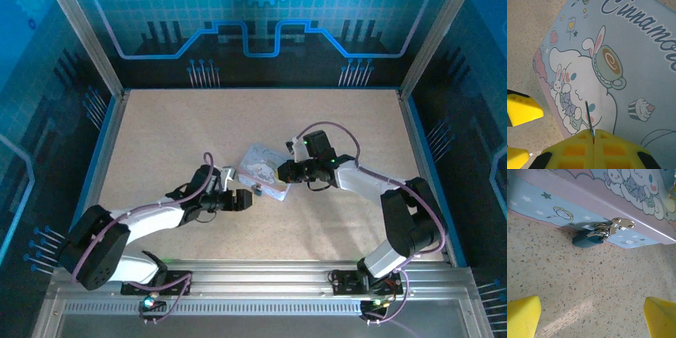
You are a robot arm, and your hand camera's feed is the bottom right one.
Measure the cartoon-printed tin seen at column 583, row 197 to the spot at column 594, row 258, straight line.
3.8 inches.
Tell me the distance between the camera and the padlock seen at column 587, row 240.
5.3 inches.
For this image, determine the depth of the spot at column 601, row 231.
4.8 inches.
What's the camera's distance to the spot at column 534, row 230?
5.1 inches.
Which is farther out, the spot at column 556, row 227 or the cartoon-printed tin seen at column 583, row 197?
The spot at column 556, row 227.
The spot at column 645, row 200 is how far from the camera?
4.4 inches.
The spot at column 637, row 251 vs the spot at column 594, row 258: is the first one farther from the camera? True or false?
True.
